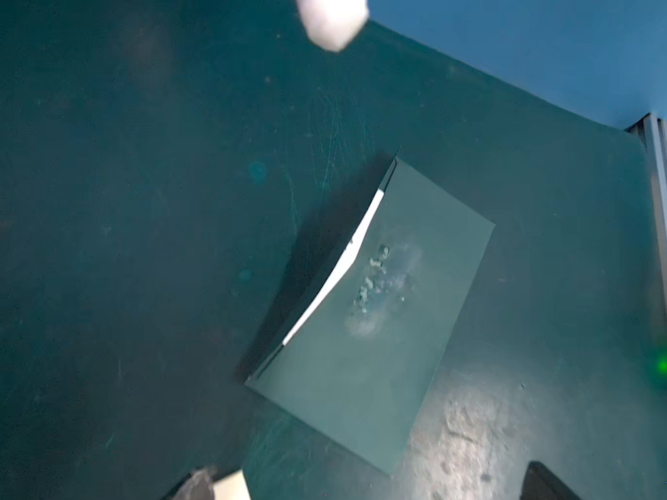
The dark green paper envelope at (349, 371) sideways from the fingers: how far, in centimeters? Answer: 1.3 cm left.
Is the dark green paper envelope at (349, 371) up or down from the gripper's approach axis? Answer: Down.
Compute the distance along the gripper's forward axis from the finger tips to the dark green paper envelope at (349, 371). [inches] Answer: Approx. 4.5 in.
